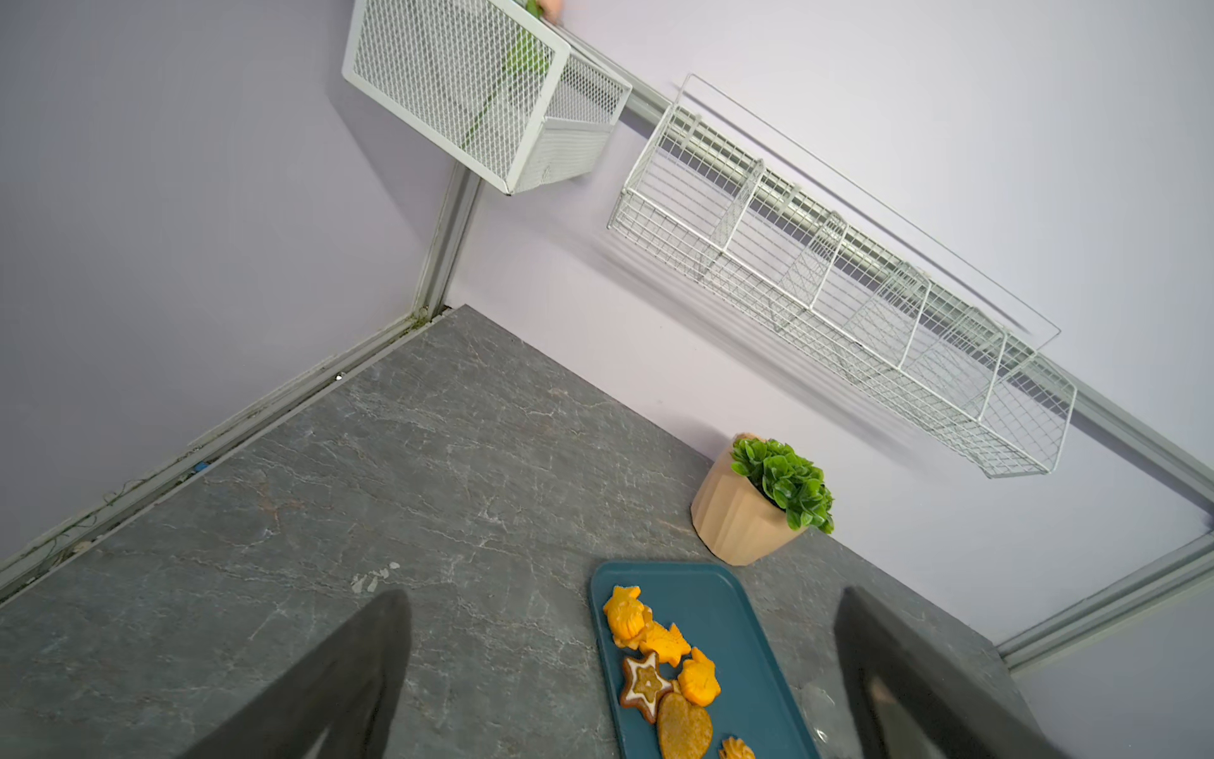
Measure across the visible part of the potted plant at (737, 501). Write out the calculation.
Real span ~ 17.3 cm
Opposite edges: (692, 518), (821, 470)
Apparent span = sqrt((821 - 692)**2 + (518 - 470)**2) = 138 px
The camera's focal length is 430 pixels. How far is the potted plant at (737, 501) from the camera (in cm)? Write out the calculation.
Distance from the camera = focal length * real span / apparent span = 430 * 17.3 / 138 = 53.9 cm
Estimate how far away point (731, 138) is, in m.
0.529
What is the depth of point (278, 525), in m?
0.337
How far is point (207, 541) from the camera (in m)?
0.309
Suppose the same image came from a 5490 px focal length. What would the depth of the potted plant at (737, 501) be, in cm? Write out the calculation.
Distance from the camera = focal length * real span / apparent span = 5490 * 17.3 / 138 = 688.2 cm
